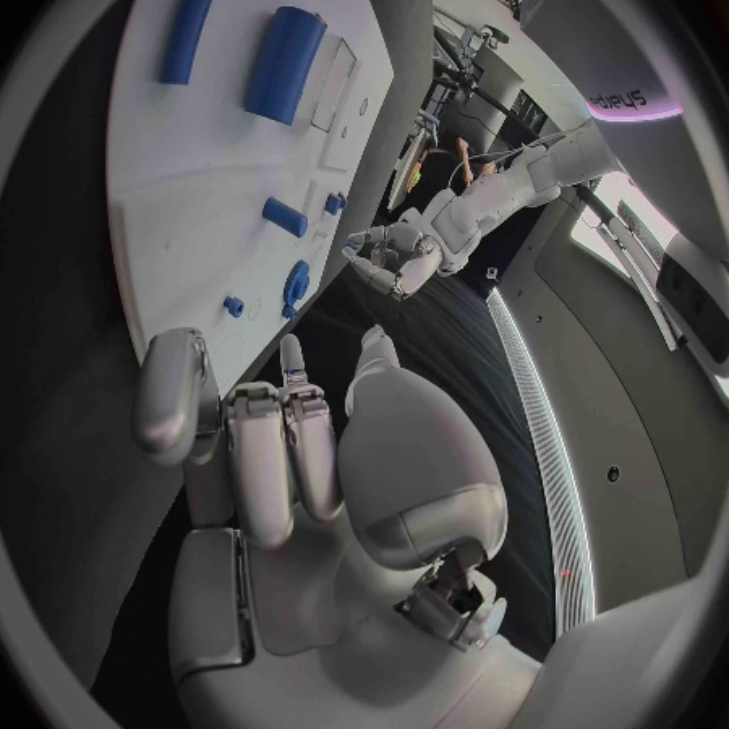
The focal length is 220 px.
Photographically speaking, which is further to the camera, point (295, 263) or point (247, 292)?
point (295, 263)

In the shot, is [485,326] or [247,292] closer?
[247,292]

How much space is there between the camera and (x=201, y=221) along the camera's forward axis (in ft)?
0.324

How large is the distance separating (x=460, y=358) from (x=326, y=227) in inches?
64.52

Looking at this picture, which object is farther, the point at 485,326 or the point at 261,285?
the point at 485,326

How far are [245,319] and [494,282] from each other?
12.816 ft

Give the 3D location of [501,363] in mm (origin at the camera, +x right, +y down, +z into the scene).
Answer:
(1563, -7, 2205)

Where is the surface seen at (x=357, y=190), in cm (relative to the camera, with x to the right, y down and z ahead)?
(-1.4, -30.8, 42.1)

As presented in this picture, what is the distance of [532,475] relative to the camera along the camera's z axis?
1.299 m

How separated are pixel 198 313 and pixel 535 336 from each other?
110.90 inches

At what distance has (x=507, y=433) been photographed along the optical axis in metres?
1.450

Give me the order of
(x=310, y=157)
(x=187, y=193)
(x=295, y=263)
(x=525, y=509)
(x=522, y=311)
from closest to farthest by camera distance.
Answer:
(x=187, y=193)
(x=310, y=157)
(x=295, y=263)
(x=525, y=509)
(x=522, y=311)

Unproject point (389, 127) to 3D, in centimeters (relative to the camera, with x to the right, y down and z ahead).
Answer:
(6.3, -44.1, 38.9)

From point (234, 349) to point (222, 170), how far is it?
15.3 cm

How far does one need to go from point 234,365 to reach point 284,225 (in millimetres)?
146

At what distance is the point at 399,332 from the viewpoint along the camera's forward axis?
147.0 centimetres

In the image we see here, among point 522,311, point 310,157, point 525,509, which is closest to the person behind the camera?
point 310,157

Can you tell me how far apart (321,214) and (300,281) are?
8.6cm

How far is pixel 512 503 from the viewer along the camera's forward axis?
1.038 meters

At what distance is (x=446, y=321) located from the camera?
6.595ft

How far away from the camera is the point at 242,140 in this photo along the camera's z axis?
0.335 feet

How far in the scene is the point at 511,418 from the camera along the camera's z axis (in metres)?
1.606

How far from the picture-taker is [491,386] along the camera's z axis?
68.64 inches
